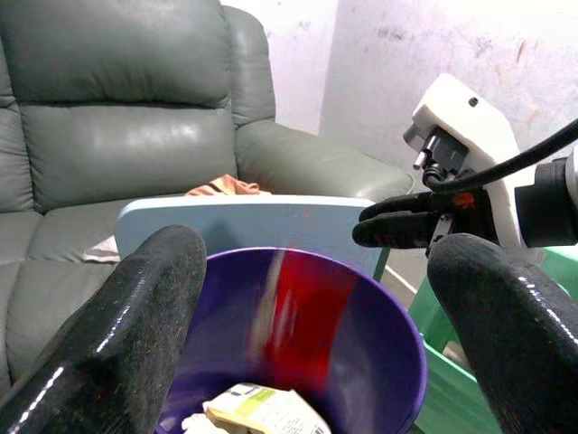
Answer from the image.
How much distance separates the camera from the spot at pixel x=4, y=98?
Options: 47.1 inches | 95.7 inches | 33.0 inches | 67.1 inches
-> 33.0 inches
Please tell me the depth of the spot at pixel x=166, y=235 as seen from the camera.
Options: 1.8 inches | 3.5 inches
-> 3.5 inches
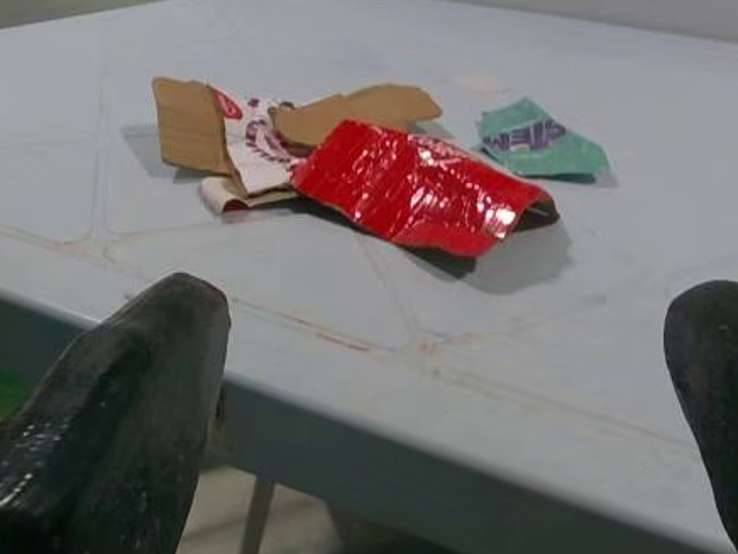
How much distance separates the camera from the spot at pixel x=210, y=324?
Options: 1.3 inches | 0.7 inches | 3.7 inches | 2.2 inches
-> 3.7 inches
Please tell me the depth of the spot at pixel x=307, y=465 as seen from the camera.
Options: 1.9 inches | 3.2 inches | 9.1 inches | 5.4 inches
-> 9.1 inches
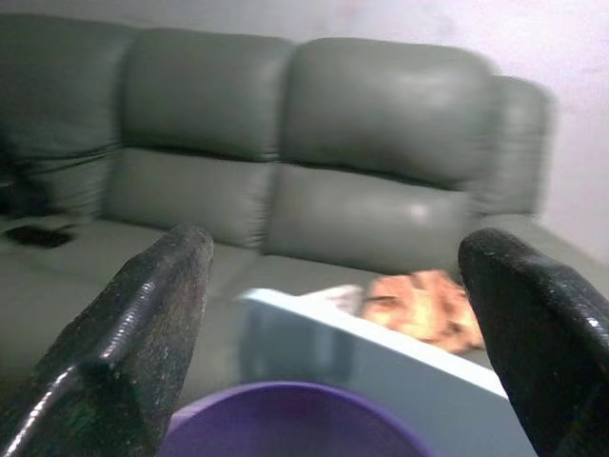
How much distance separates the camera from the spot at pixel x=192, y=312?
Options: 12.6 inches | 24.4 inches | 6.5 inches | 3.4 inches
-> 3.4 inches
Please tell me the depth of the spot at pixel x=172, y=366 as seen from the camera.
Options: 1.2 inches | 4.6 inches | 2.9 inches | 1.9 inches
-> 2.9 inches
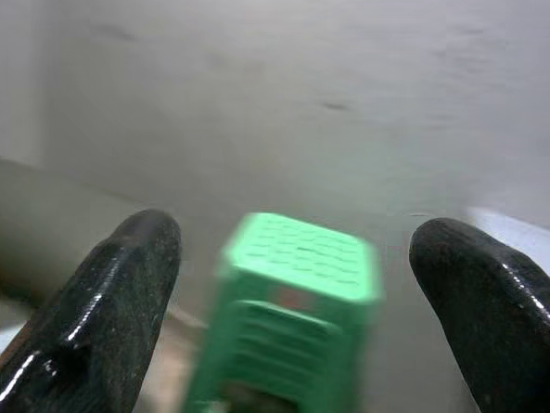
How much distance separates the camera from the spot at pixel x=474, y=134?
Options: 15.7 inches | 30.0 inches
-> 30.0 inches
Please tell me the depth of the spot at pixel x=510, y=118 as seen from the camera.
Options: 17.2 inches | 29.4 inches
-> 29.4 inches
